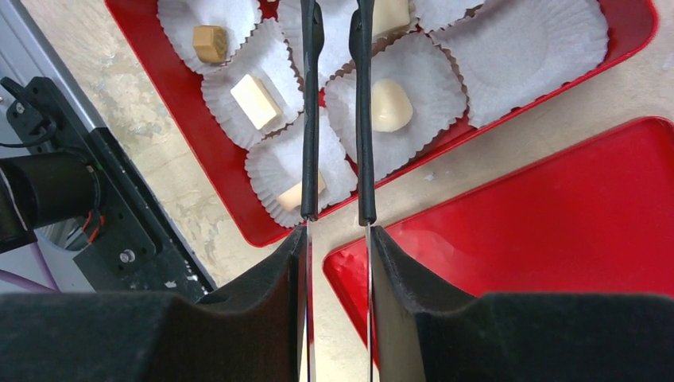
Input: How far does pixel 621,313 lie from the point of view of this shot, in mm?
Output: 33 mm
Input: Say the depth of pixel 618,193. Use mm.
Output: 219 mm
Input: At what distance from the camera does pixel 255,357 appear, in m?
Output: 0.057 m
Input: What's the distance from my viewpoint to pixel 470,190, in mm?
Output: 243 mm
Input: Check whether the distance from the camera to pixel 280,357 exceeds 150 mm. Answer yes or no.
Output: No
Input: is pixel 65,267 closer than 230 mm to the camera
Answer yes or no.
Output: No
